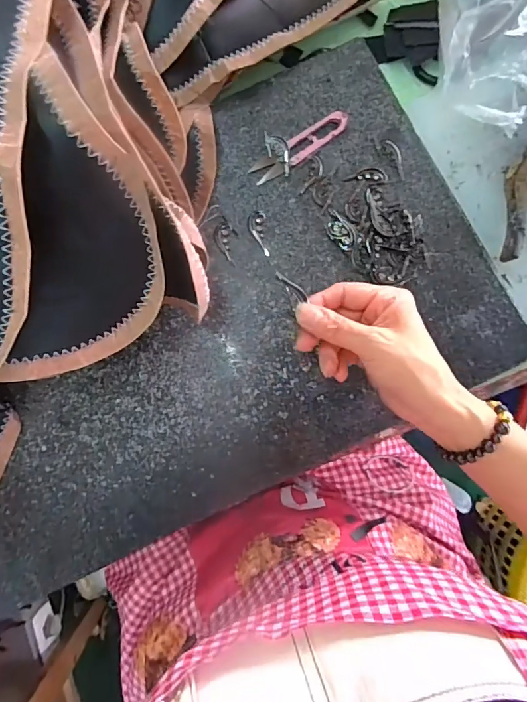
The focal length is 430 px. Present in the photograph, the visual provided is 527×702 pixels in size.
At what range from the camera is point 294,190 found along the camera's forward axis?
38.2 cm

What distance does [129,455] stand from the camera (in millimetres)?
377

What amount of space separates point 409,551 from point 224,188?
0.38 metres

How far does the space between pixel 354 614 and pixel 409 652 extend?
2.7 cm

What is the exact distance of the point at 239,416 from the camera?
1.246 ft

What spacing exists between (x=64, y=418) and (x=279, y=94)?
0.36m

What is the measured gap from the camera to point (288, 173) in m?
0.38

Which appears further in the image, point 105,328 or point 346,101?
point 346,101

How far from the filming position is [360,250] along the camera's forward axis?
1.243ft

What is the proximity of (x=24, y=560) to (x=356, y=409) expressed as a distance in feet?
1.00

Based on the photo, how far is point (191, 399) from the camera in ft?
1.25

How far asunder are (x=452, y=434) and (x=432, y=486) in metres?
0.23

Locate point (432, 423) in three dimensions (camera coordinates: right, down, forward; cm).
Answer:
(11.4, 4.6, 31.1)

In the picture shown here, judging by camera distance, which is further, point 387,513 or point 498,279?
point 387,513

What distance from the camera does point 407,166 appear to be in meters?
0.38

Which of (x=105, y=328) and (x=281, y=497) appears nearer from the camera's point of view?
(x=105, y=328)

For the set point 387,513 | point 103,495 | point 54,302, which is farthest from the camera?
point 387,513

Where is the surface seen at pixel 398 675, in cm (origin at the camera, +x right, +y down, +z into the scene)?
(5.8, 13.9, 21.4)

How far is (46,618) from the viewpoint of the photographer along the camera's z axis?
91.1 cm

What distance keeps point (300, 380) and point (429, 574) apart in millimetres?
162

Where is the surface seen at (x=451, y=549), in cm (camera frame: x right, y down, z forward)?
(18.7, 19.2, 47.6)

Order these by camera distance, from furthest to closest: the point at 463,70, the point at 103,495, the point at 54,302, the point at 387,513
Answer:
the point at 387,513 > the point at 103,495 > the point at 463,70 > the point at 54,302

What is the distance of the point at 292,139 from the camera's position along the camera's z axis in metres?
0.38
